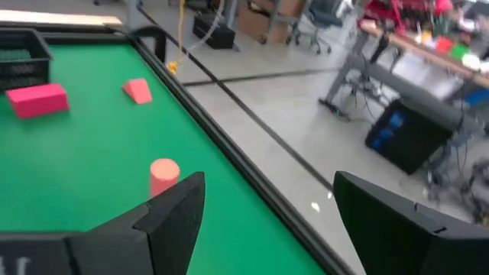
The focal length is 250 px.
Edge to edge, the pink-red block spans 4.3 centimetres.
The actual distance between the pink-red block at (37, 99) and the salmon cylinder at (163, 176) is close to 23.8 centimetres.
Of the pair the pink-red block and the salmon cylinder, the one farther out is the pink-red block.
